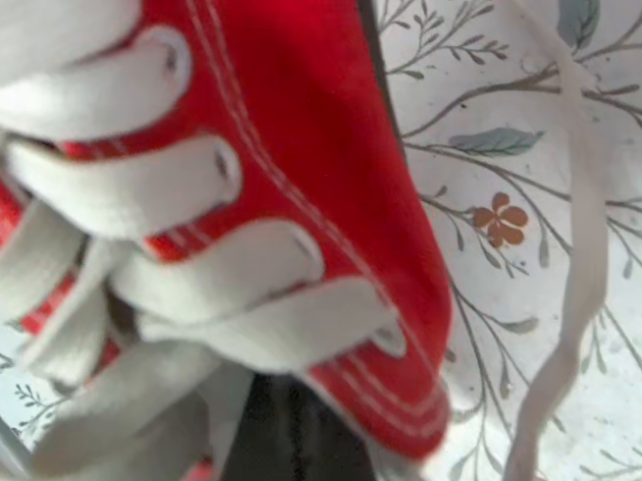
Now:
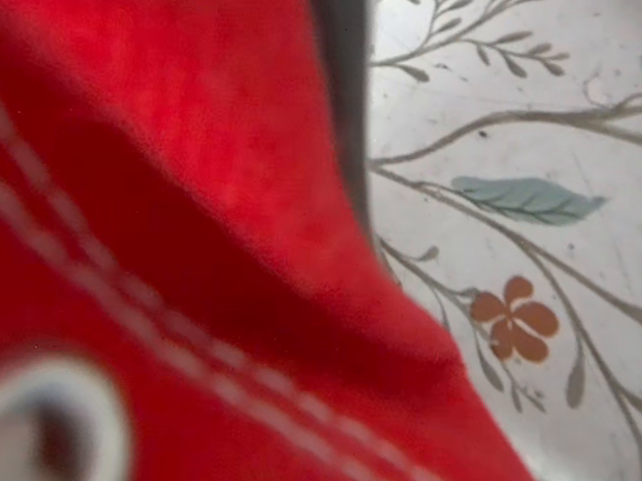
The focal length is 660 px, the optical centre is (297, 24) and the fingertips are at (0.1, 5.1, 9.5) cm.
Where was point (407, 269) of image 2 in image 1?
[428, 203]
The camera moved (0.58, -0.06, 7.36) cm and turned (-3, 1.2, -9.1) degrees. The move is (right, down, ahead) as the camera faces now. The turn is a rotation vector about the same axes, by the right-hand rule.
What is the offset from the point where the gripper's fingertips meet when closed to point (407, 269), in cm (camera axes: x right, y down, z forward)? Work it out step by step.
Same point in image 1: (428, 203)
Lens distortion: small
Corrected for the turn = (428, 203) rotated by (3, -1.2, 9.1) degrees = (385, 183)
Shift in y = 183 - 269 = -86 px
Pixels from centre = 183 - 24 = 159 px
Depth = (focal length * move down - pixels from centre * move ahead) / shift = (660 * (-0.06) - 159 * 7.36) / (-86) = (-39.6 - 1170.24) / (-86) = -1209.84 / (-86) = 14.1 cm
Right of the camera ~ 2.4 cm
Down from the camera ~ 4.9 cm
From the fingertips = (right, down, depth) - fingertips = (2.4, 4.9, 14.1) - (0.1, 5.1, 9.5) = (2.3, -0.2, 4.6) cm
Would the fingertips close on that exact spot? no
